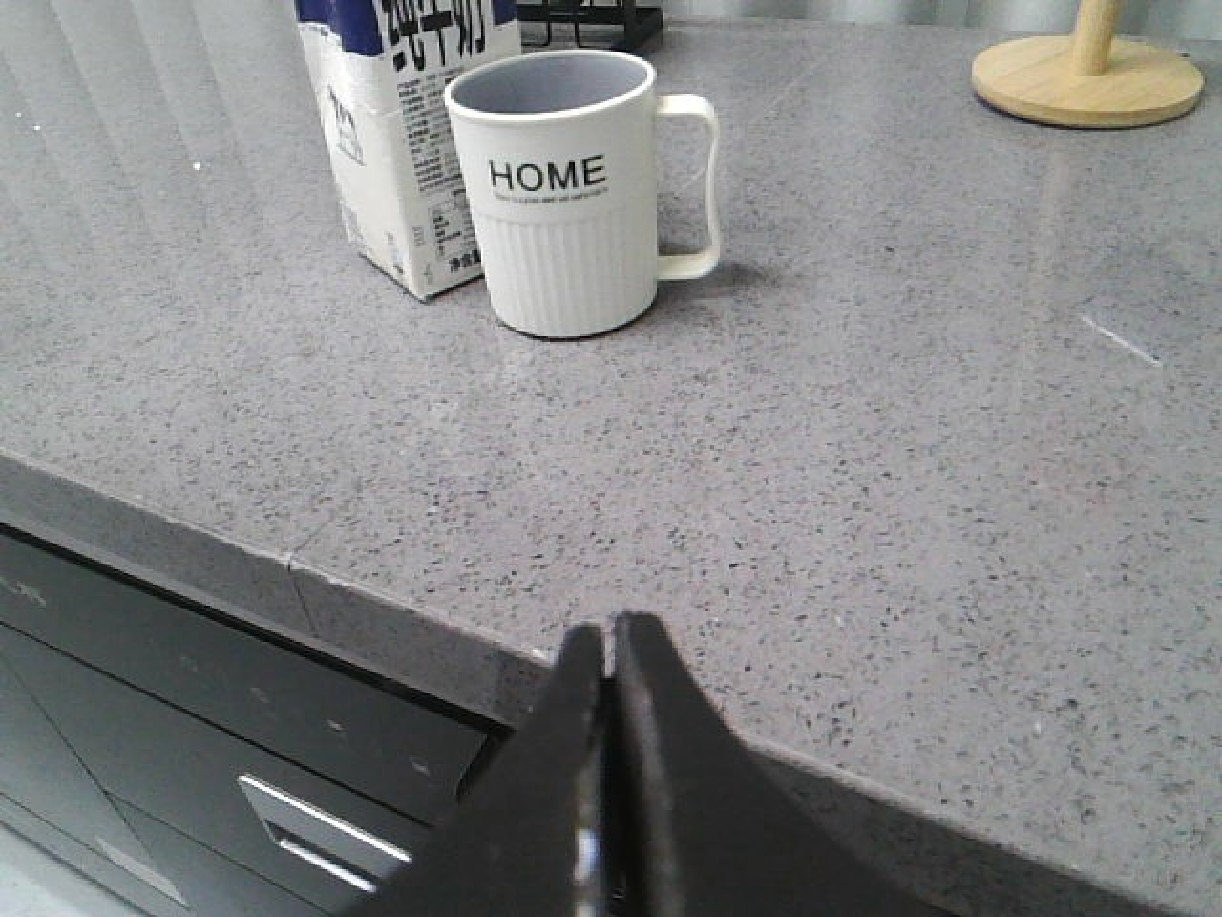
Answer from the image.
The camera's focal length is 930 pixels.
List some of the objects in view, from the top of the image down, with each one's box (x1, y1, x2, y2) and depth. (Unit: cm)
wooden paper towel holder: [972, 0, 1205, 128], 53.3 cm
blue and white carton: [294, 0, 521, 298], 35.6 cm
white mug: [445, 50, 720, 338], 32.7 cm

